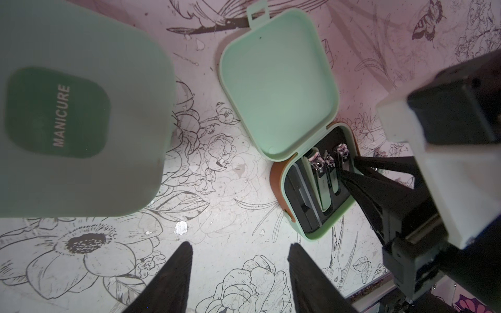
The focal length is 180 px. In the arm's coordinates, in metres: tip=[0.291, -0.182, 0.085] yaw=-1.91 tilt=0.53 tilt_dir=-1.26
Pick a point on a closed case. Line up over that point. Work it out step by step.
Closed case: at (81, 116)
Where the gripper would land: (208, 200)
Offset right in the picture: about -0.074 m
Offset up in the picture: about 0.069 m
Picture right, in the arm's axes = (cos(yaw), sin(yaw)) = (cos(-1.91), sin(-1.91)) = (-0.333, -0.943)
Picture up, in the arm's axes = (-sin(yaw), cos(yaw)) = (0.943, -0.333)
Move = offset right * picture right + offset up * picture up = -0.074 * (-0.333, -0.943) + 0.069 * (0.943, -0.333) = (0.090, 0.047) m
New position = tip + move = (0.291, -0.182) + (0.090, 0.047) = (0.381, -0.135) m
Length of the move = sqrt(0.090^2 + 0.047^2) = 0.102 m
Lined up to begin with (within 0.02 m)? 0.102 >= 0.02, so no
